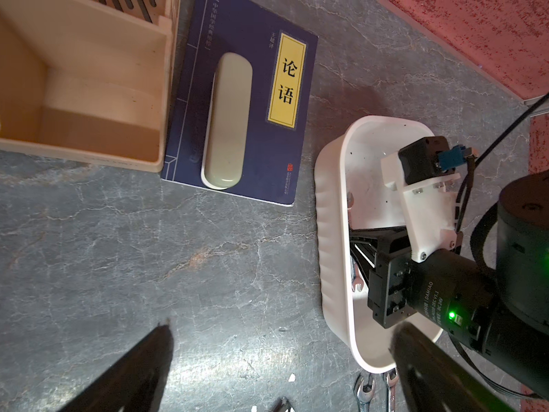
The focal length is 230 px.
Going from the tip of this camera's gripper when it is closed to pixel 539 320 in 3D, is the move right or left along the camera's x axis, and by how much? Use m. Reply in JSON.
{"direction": "right", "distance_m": 0.134}

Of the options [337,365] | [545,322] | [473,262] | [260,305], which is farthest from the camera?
[337,365]

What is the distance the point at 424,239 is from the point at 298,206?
0.425 ft

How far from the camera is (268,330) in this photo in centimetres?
25.3

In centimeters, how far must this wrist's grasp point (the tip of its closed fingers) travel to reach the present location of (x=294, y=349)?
20.1

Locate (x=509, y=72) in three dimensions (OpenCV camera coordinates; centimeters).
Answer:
(51.2, -27.2, 47.9)

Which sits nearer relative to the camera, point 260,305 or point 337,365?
point 260,305

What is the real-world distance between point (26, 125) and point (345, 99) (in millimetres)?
304

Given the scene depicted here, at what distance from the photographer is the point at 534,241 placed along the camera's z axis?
0.105 metres

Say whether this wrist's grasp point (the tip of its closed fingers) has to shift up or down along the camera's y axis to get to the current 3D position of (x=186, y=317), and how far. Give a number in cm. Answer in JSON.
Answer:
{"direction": "down", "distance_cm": 4.8}

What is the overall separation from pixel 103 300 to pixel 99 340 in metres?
0.030

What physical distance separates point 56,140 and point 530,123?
933 millimetres

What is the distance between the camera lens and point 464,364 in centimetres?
40.3

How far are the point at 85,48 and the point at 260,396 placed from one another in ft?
1.041

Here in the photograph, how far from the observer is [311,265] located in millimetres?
277

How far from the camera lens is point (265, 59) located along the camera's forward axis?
0.244 metres

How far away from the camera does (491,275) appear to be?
0.159 m

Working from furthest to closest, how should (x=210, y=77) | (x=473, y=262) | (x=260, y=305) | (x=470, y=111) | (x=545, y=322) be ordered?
(x=470, y=111) > (x=260, y=305) > (x=210, y=77) > (x=473, y=262) > (x=545, y=322)

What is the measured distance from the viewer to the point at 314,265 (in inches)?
10.94

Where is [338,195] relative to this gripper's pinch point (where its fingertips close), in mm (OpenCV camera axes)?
(58, -59, 124)

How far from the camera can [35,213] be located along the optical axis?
178 millimetres

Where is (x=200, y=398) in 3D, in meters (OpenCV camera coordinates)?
(-0.070, 0.171, 0.224)

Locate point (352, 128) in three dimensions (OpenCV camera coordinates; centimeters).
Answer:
(7.6, -6.9, 21.9)

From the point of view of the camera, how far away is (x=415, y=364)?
0.078 meters

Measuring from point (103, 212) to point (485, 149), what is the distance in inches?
24.52

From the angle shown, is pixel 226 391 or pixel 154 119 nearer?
pixel 154 119

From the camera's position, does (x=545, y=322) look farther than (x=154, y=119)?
No
